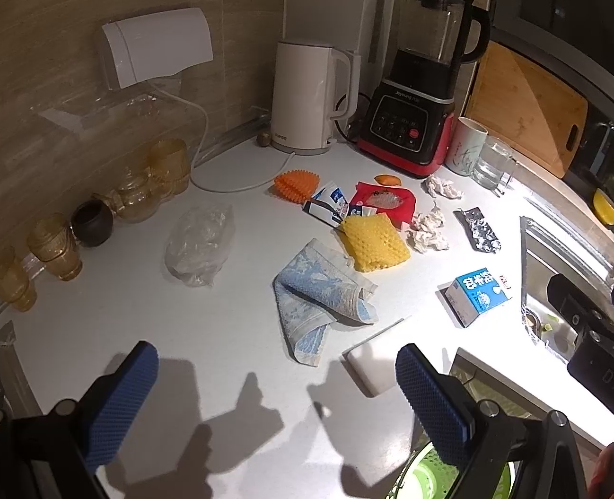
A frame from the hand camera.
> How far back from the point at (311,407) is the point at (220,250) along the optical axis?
0.123m
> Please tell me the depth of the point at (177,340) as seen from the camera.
0.297m
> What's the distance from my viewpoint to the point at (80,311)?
0.297m
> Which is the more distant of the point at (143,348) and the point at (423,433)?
the point at (423,433)
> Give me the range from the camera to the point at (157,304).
0.325m
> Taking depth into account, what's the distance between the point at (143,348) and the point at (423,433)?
0.299m
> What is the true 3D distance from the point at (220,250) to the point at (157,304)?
0.115m
